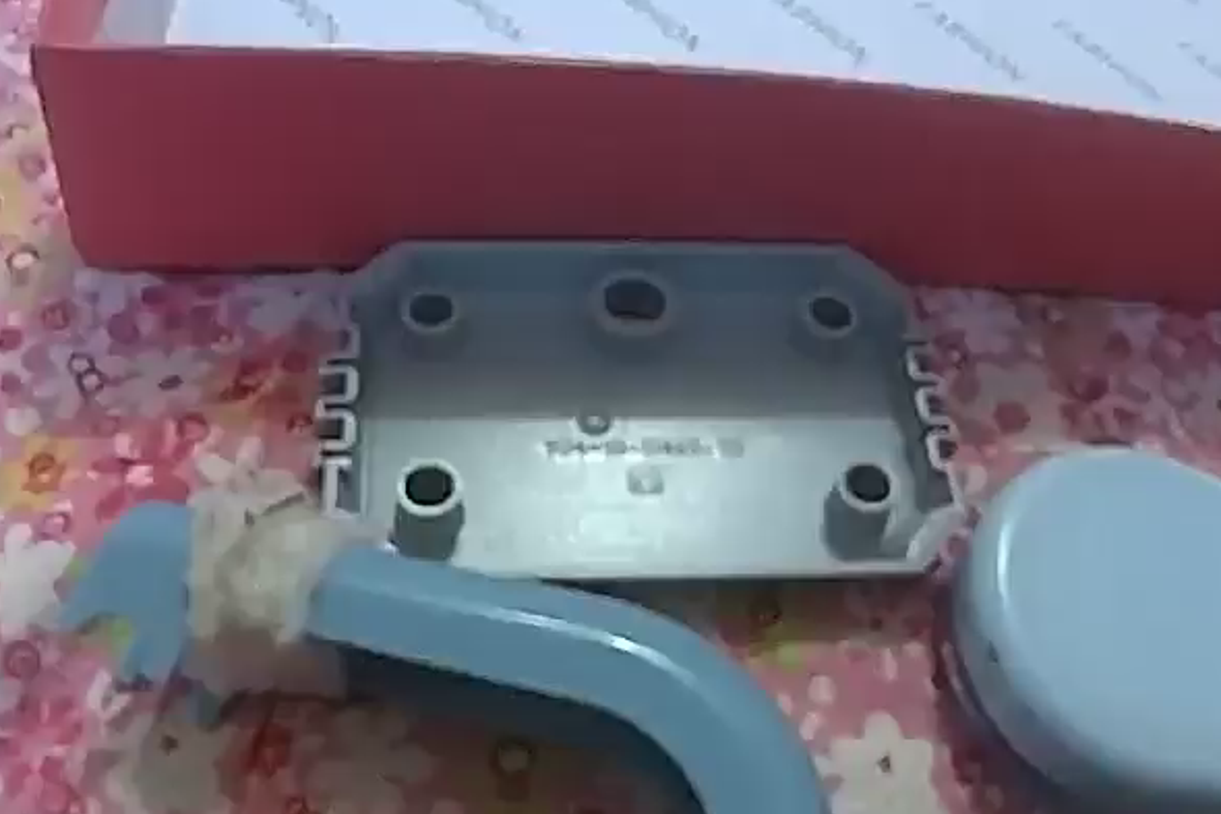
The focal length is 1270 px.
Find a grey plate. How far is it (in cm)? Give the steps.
Position in the image: (522, 407)
Opposite edges: (317, 412), (942, 412)
Apparent size = 942 - 317 = 625 px
Real size ~ 6.8 cm
Distance = focal length * real size / apparent size = 1270 * 6.8 / 625 = 13.8 cm
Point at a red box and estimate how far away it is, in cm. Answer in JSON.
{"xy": [189, 154], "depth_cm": 13.9}
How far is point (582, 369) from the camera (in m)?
0.138
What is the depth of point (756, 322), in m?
0.142
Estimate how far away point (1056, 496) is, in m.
0.120
